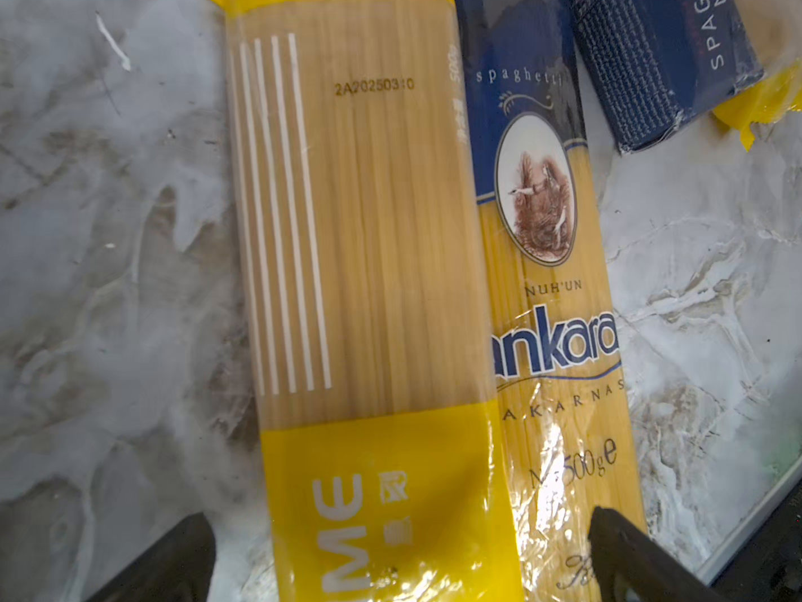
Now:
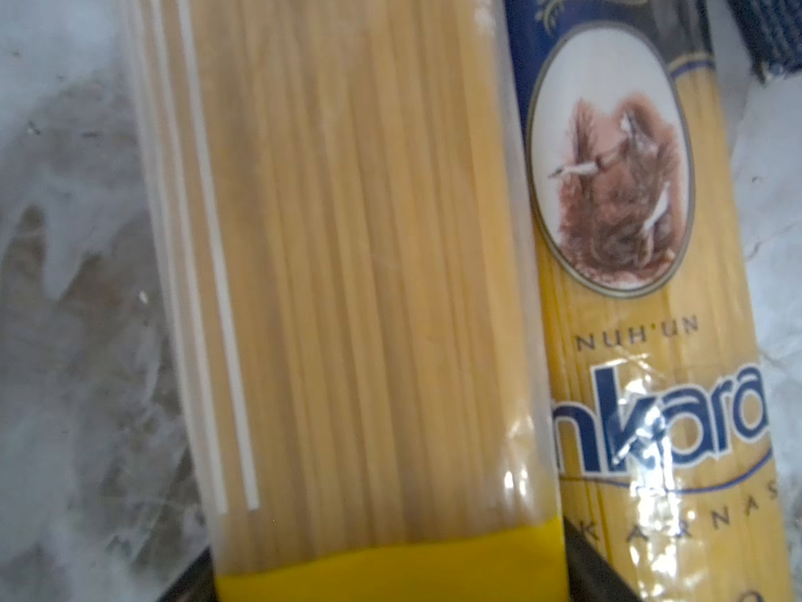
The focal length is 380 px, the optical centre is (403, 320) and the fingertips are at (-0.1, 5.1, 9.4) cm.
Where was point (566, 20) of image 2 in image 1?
[515, 109]
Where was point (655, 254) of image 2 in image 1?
[561, 244]
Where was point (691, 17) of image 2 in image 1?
[575, 119]
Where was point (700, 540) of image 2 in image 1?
[584, 407]
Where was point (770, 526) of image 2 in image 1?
[618, 404]
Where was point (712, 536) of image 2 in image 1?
[591, 405]
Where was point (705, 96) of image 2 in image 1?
[582, 162]
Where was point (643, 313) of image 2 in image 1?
[557, 276]
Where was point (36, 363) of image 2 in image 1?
[166, 294]
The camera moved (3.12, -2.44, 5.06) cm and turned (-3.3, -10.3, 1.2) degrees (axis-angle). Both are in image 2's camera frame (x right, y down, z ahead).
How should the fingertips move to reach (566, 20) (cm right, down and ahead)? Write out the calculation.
Same point in image 1: (515, 109)
Lens distortion: small, but non-square pixels can throw off triangulation
Depth: about 8.3 cm
Right of the camera: about 3.5 cm
Down from the camera: about -6.1 cm
Offset = (right, down, depth) - fingertips = (3.5, -6.1, 8.3) - (-0.1, 5.1, 9.4) = (3.6, -11.2, -1.1) cm
Between the fingers? no
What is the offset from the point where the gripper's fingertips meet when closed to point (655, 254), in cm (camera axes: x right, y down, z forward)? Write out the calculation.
Same point in image 1: (561, 244)
Lens distortion: small, but non-square pixels can throw off triangulation
Depth: about 8.6 cm
Right of the camera = (x - centre x) * depth / focal length = (655 - 403) * 8.6 / 380 = 5.7 cm
Down from the camera = (y - centre y) * depth / focal length = (254 - 320) * 8.6 / 380 = -1.5 cm
Offset = (right, down, depth) - fingertips = (5.7, -1.5, 8.6) - (-0.1, 5.1, 9.4) = (5.8, -6.6, -0.8) cm
Between the fingers? no
